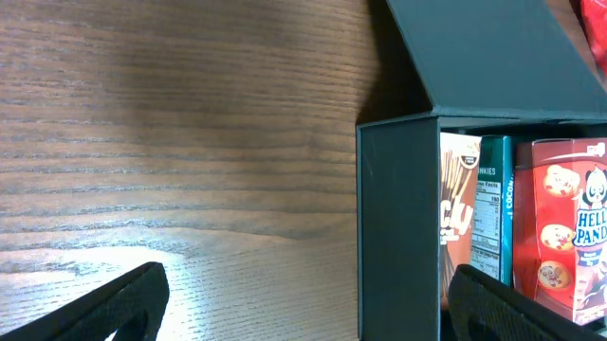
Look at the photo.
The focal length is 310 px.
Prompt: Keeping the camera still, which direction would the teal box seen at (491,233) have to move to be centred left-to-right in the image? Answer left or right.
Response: left

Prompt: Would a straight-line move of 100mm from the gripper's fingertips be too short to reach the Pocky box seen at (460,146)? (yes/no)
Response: yes

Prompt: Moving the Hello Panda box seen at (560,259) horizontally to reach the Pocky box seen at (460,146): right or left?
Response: left

